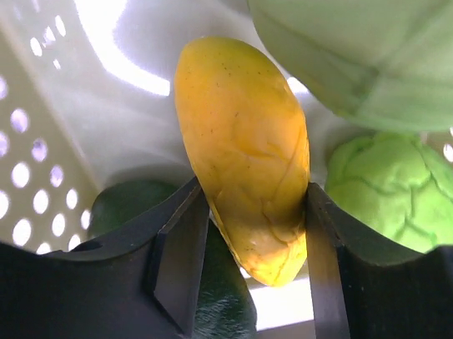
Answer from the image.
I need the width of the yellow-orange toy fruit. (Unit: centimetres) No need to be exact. 4 centimetres.
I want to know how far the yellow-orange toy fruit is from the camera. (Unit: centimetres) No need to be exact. 11 centimetres.
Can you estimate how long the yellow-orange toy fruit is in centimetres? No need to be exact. 10 centimetres.
